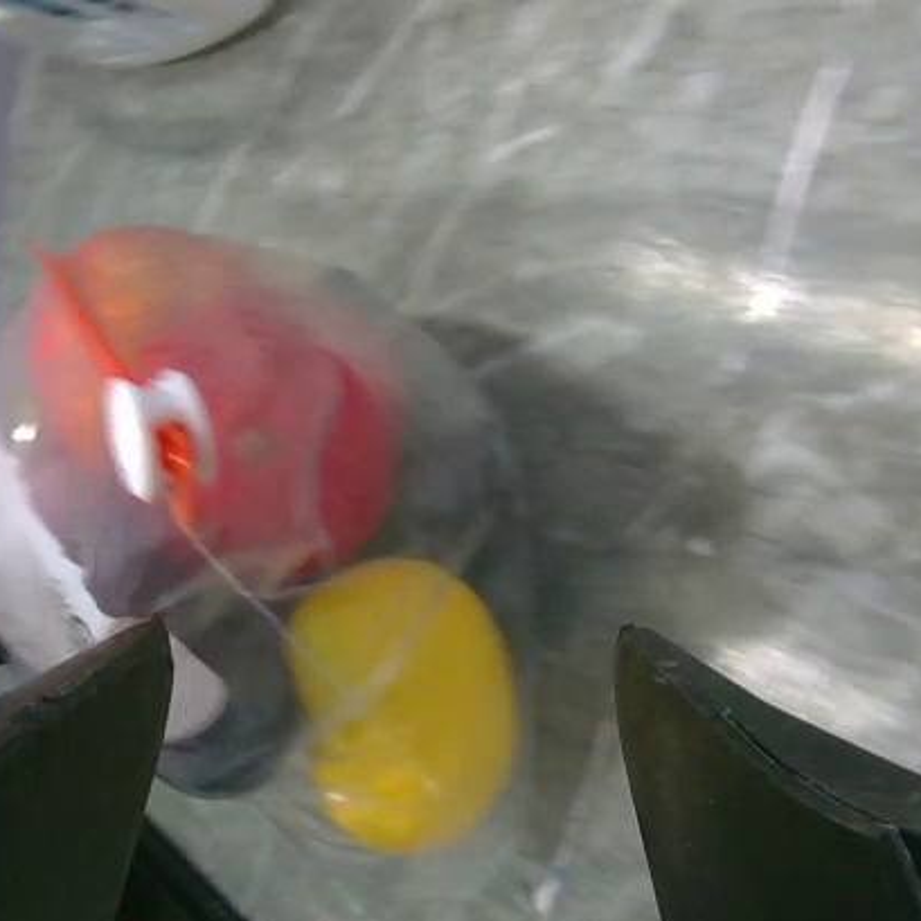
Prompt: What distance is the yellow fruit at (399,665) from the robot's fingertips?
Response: 67 millimeters.

